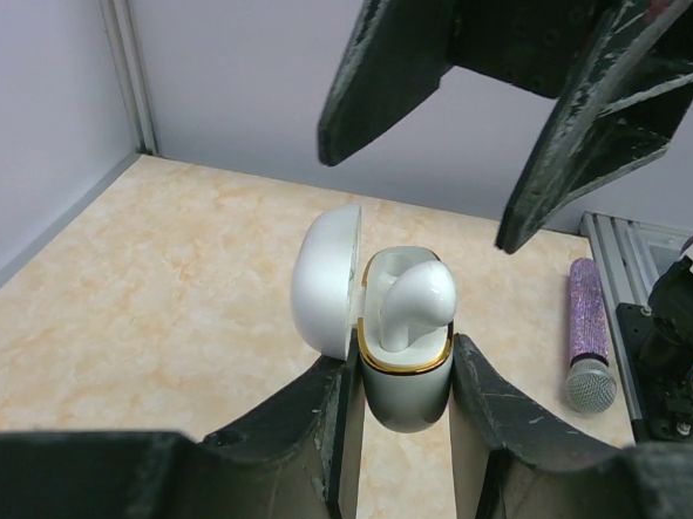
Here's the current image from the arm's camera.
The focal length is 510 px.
Prompt: How much does the white earbud measure along its longest side? No need to be exact.
Response: It measures roughly 2 cm.

Prompt: For the log: distance between the white earbud near (x=419, y=299) and the purple glitter microphone near (x=591, y=386)? No need to be exact.
Response: Close to 46 cm.

Prompt: Nearer to camera: the purple glitter microphone, or the white earbud?
Response: I'd say the white earbud.

Prompt: Report the depth value at the glossy white charging case. No need to be exact.
Response: Depth: 11 cm.

